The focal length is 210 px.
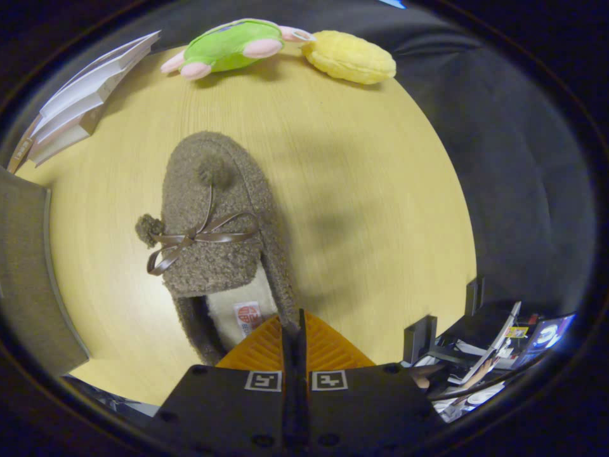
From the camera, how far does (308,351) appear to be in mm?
86

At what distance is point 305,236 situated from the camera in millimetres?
206

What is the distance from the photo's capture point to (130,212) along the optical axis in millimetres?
158

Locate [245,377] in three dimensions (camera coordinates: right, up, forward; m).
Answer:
(-0.022, -0.065, 0.057)

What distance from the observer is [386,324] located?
21.3cm

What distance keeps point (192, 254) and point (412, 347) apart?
28.7 cm

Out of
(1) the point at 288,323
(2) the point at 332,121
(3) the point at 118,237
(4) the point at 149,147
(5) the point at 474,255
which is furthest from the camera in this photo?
(5) the point at 474,255

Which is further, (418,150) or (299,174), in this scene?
(418,150)

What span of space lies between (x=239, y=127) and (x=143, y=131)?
12.9 centimetres

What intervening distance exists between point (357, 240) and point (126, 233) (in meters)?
0.248

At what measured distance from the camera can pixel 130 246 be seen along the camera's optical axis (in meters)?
0.153

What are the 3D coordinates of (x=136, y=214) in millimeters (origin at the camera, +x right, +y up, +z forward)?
(-170, 19, 160)

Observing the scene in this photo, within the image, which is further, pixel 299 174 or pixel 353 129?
pixel 353 129

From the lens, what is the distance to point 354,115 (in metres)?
0.265

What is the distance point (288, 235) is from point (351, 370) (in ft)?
0.507

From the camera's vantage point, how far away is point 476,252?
0.962ft

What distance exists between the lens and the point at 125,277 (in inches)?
5.70

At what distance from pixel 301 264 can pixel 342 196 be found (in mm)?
97

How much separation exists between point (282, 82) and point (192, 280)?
326 mm

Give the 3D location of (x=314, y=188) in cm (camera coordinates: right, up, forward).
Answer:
(1.1, 5.0, 22.0)

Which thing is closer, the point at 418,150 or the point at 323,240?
the point at 323,240

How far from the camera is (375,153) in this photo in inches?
10.10

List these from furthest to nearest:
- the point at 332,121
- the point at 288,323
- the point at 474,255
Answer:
the point at 474,255
the point at 332,121
the point at 288,323
